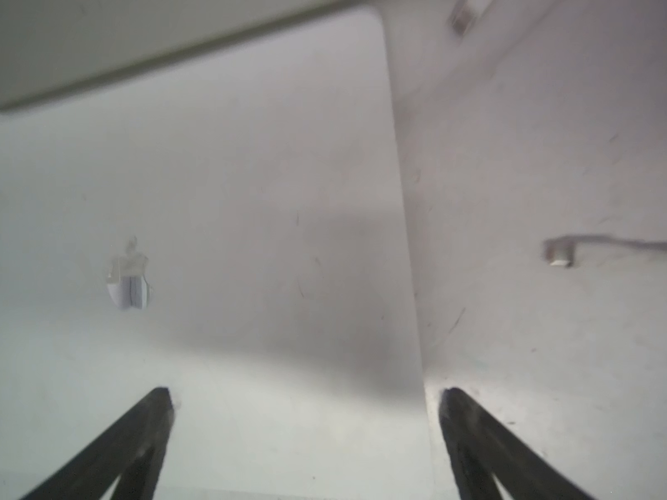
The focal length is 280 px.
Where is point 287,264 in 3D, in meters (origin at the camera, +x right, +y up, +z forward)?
(-0.024, -0.007, 0.143)

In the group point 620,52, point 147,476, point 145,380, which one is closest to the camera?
point 147,476

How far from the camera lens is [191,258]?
149mm

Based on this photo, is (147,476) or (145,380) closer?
(147,476)

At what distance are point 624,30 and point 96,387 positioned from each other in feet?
1.053

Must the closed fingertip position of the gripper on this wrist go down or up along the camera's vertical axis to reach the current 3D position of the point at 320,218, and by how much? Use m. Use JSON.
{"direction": "up", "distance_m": 0.064}

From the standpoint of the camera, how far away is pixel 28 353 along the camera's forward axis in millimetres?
164

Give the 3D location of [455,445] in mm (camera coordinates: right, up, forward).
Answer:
(37, -57, 91)

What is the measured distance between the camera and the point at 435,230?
0.138 m

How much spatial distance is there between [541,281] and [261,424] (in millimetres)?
153

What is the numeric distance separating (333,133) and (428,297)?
0.088m

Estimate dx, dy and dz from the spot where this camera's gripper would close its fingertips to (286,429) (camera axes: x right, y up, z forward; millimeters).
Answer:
(-17, -39, 51)

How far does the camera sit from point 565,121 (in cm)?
13.6

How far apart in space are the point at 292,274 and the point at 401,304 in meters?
0.055

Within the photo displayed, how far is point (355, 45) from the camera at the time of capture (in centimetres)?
14.1

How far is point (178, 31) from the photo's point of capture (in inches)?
5.68

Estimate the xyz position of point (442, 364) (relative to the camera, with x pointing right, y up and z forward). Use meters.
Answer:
(0.052, -0.052, 0.143)

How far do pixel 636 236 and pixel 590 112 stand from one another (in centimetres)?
5.5

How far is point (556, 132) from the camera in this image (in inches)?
5.37

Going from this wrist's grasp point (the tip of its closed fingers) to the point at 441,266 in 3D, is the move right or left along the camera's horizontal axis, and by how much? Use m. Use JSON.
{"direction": "right", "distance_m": 0.058}

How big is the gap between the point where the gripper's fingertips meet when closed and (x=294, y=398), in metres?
0.056

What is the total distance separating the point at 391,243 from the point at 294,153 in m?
0.064

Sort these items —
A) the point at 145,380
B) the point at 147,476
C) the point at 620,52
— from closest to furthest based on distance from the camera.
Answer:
the point at 147,476 → the point at 620,52 → the point at 145,380

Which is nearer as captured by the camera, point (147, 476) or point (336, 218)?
point (147, 476)

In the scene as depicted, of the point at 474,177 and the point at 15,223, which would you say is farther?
the point at 15,223

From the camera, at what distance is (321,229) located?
0.459 feet

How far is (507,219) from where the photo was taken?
0.137 metres
